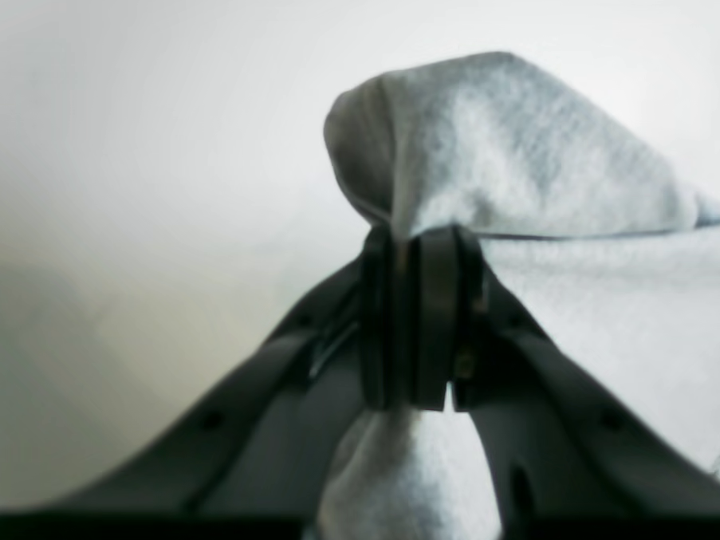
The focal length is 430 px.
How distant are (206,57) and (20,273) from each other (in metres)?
0.235

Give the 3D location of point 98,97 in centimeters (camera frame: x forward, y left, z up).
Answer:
(36.5, 20.0, 13.3)

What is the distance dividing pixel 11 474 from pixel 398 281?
520mm

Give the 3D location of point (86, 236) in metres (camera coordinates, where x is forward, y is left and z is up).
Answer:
(0.394, 0.226, 0.028)

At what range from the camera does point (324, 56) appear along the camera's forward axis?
387mm

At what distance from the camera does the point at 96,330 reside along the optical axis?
42.0 cm

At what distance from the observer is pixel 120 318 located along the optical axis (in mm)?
421

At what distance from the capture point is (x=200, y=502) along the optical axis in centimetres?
5.1

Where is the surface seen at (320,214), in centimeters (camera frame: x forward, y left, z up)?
(42.8, 3.6, 5.4)

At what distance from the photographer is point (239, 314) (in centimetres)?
44.3

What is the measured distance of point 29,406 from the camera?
16.92 inches

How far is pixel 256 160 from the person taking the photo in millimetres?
403

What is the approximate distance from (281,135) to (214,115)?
0.182ft

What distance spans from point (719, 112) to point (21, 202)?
0.739 meters

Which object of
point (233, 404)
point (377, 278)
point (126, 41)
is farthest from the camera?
point (126, 41)

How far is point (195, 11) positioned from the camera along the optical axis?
36.0cm

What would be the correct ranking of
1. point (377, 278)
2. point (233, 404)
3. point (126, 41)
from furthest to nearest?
1. point (126, 41)
2. point (377, 278)
3. point (233, 404)

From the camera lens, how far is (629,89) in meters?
0.456

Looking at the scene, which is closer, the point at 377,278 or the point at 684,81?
the point at 377,278

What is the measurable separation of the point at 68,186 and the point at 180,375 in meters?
0.193

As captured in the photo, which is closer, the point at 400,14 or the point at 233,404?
the point at 233,404

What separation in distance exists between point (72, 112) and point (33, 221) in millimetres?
93

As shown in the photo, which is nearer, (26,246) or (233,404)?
(233,404)
